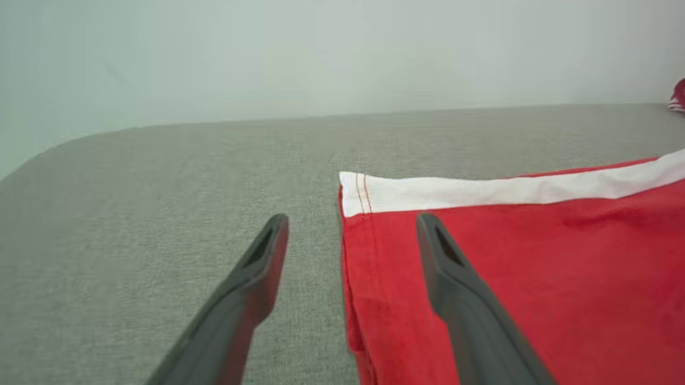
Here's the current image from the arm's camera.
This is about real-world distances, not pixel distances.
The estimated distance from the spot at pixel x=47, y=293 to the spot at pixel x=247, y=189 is 14 cm.
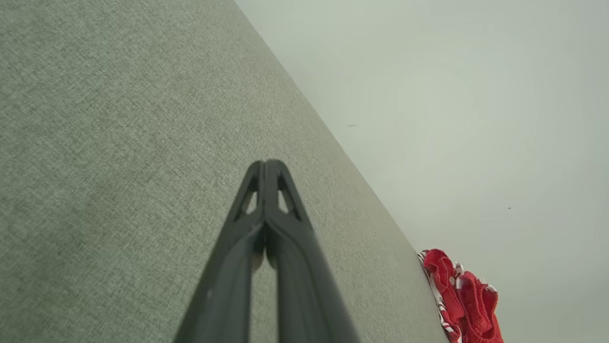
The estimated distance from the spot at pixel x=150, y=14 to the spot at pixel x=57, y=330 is 19 cm.
